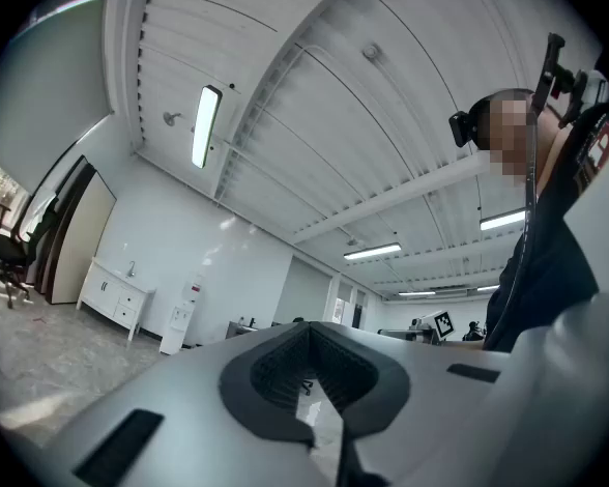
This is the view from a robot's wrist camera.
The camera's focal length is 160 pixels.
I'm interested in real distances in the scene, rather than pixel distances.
Straight-line distance, the point at (353, 163) to the point at (370, 178): 31 centimetres.
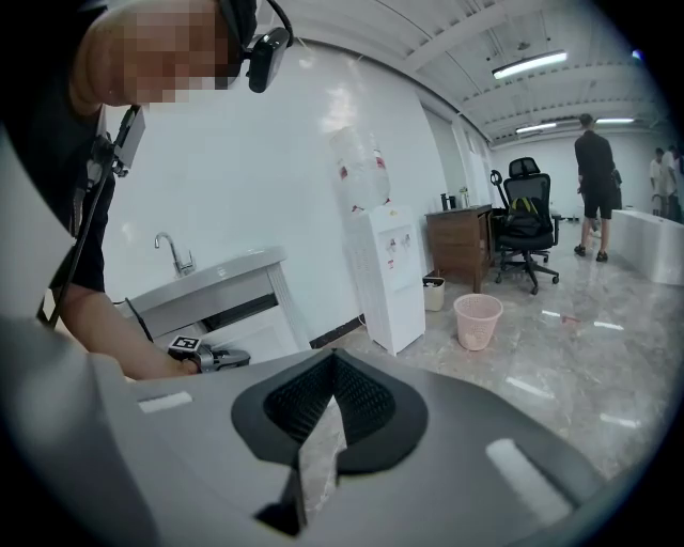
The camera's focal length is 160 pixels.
Straight-line distance, the pink waste bin near (478, 319) to the point at (448, 311): 52 centimetres.
